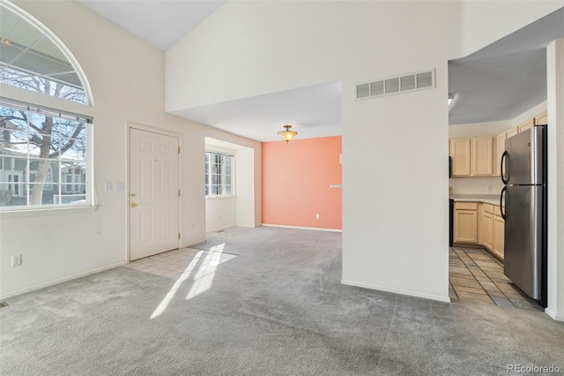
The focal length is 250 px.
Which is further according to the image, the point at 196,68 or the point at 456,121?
the point at 456,121

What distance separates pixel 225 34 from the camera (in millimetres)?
3729

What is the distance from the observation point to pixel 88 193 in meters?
3.36

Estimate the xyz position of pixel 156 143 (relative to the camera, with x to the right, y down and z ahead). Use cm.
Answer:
(-216, -77, 423)

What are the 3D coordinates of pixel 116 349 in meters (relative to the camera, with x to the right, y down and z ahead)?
(-1.19, 1.17, 1.77)

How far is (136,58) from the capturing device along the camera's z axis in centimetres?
388

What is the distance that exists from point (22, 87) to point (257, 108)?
280cm

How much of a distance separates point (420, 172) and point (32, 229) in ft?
14.3

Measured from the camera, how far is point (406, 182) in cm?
264

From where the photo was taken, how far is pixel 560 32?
6.62 ft

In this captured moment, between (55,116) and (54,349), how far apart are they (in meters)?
2.65

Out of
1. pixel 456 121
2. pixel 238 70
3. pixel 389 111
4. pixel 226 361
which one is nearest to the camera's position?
pixel 226 361

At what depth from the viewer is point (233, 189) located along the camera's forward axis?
7.55 metres

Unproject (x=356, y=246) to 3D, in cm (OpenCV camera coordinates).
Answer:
(88, 69, 289)

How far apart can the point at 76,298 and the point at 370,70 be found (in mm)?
4058

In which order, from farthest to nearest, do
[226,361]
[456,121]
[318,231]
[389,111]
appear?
[318,231] → [456,121] → [389,111] → [226,361]

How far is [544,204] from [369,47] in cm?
232

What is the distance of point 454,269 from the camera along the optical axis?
345cm

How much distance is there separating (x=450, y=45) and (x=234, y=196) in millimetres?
6132

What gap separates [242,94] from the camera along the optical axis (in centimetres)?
354

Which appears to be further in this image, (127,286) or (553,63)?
(127,286)

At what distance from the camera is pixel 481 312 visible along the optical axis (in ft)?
7.43
